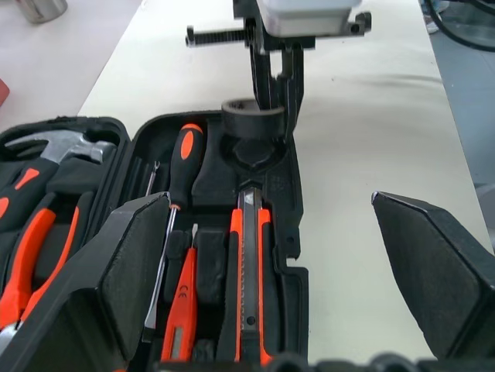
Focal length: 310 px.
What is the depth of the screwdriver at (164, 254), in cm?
24.2
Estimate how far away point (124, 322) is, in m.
0.066
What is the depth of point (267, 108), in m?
0.227
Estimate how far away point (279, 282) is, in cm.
18.9
